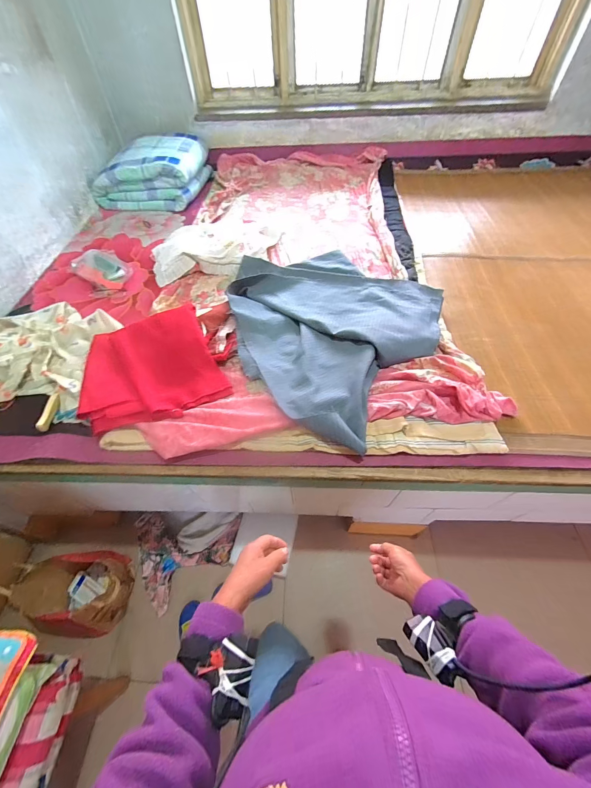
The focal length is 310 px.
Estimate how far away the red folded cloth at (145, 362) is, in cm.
87.5
